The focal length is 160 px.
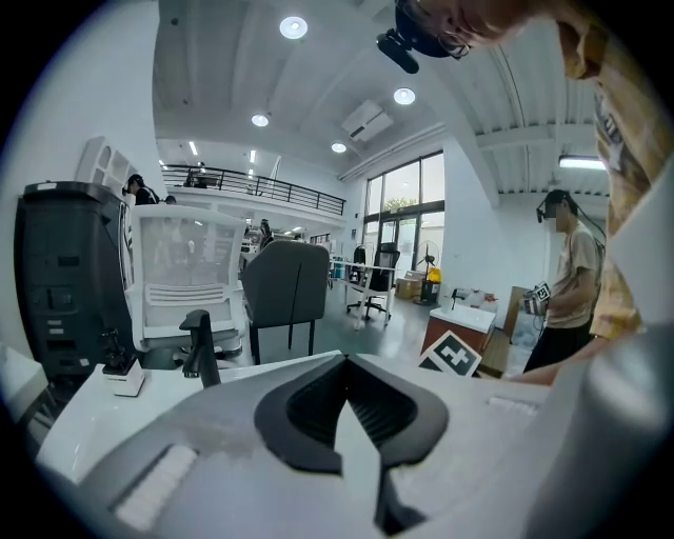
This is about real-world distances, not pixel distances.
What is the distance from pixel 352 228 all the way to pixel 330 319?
4546mm

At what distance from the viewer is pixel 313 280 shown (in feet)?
2.44

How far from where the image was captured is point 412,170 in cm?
413.2

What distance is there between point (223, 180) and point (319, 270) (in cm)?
608.0

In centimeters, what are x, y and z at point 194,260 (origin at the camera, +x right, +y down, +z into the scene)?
(-55.8, -4.6, 47.8)

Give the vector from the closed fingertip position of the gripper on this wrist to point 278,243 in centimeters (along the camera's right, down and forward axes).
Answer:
(-25.2, -16.7, 48.5)

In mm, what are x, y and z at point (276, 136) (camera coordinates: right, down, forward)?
(-2176, -4649, 4185)

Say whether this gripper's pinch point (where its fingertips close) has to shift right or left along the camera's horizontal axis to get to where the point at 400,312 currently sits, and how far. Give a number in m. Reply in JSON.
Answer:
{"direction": "right", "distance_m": 1.019}

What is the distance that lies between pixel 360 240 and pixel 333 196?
7.377 feet

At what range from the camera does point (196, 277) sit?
1.651 feet

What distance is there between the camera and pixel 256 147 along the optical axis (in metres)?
4.13

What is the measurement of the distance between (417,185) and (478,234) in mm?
2272

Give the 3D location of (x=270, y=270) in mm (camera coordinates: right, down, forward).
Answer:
(-284, -10, 608)

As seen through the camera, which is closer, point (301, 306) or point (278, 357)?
point (301, 306)

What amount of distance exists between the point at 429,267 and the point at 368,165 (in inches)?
160.71

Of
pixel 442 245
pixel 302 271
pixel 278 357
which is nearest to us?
pixel 302 271

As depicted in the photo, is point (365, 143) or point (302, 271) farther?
point (365, 143)

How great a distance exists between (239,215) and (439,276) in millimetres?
6625

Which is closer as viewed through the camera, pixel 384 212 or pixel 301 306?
pixel 301 306

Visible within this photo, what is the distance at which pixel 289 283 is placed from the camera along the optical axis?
0.67 meters

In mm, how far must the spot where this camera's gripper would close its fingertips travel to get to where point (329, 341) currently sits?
1474

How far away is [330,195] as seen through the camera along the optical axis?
6.01 meters

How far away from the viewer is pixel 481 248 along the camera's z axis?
2697mm

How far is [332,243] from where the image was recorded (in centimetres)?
613.8

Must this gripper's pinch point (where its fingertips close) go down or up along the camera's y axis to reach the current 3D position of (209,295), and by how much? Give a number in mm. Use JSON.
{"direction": "down", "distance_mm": 44}

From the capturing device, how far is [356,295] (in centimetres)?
302.4

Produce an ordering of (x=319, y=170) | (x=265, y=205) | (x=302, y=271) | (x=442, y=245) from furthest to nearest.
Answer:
(x=319, y=170)
(x=265, y=205)
(x=442, y=245)
(x=302, y=271)
